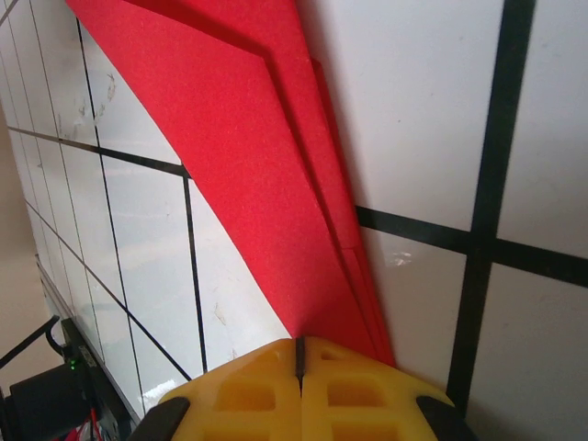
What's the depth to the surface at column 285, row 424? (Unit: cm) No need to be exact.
That's 6 centimetres.
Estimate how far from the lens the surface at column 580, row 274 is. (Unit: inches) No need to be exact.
Somewhere near 2 inches.
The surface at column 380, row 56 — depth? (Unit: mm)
Maybe 63 millimetres.
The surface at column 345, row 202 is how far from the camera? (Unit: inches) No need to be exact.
The depth is 3 inches.
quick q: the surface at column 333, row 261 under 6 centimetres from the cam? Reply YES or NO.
NO.
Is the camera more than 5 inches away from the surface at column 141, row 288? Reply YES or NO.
YES.
